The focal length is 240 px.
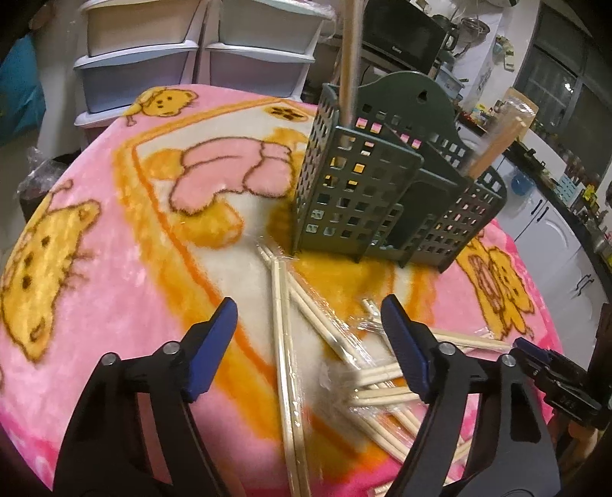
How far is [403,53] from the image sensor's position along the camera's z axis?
1.962ft

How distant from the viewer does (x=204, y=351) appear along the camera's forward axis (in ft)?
0.246

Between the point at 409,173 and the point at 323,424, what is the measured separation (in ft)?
0.541

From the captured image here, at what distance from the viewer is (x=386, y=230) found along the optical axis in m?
0.181

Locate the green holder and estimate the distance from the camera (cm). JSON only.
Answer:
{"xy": [367, 203], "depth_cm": 16.3}

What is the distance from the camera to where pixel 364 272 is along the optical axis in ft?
0.645

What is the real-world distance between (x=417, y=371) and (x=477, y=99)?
234.3 centimetres

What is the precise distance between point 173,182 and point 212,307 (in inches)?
5.57

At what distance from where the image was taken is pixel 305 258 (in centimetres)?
18.9

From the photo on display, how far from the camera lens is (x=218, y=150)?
26.4cm

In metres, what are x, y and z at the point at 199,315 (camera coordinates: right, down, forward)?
(-0.066, 0.045, 0.132)

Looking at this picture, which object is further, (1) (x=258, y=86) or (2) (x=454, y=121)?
(1) (x=258, y=86)

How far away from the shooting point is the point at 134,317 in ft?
0.378

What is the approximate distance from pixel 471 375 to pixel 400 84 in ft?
0.669

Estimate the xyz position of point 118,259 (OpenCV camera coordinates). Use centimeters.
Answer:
(-13.9, 1.2, 13.5)

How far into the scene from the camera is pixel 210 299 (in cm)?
14.2

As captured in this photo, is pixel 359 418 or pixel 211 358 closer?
pixel 211 358

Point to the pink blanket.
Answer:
(96, 287)

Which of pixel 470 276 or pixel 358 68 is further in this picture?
pixel 470 276
